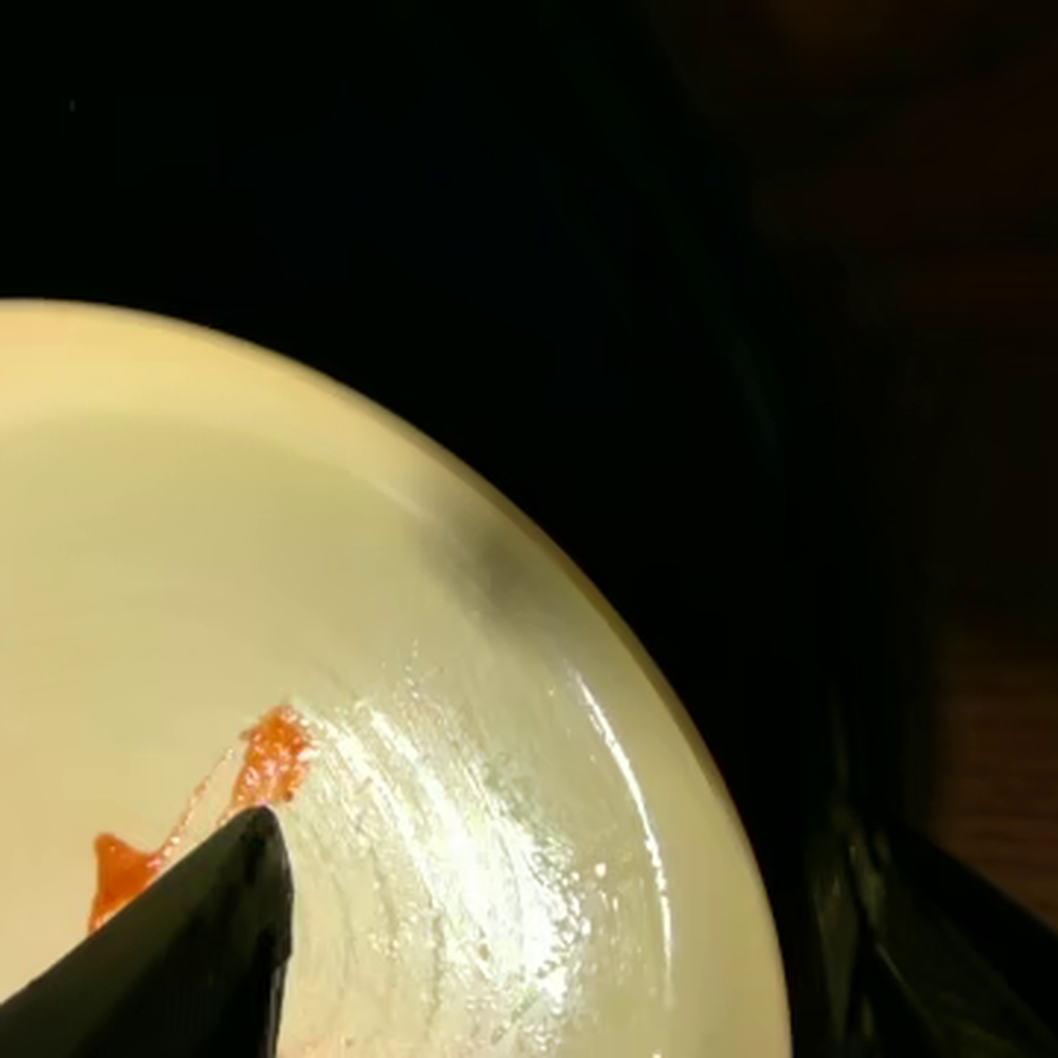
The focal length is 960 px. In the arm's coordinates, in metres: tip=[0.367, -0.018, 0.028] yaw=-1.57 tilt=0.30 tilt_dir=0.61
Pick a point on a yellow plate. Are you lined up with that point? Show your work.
Yellow plate: at (39, 589)
Spot straight below the gripper: (574, 740)
Error right in the picture ≈ -0.081 m
Error up in the picture ≈ 0.016 m
Picture right, in the arm's axes = (cos(yaw), sin(yaw)) = (cos(-1.57), sin(-1.57)) = (0.001, -1.000)
Picture up, in the arm's axes = (-sin(yaw), cos(yaw)) = (1.000, 0.001)
Move = error right * picture right + error up * picture up = -0.081 * (0.001, -1.000) + 0.016 * (1.000, 0.001) = (0.016, 0.081) m
Goal = tip + move = (0.367, -0.018) + (0.016, 0.081) = (0.383, 0.063) m
Distance to move = sqrt(0.016^2 + 0.081^2) = 0.083 m
Lined up (within 0.02 m)? 0.083 >= 0.02, so no
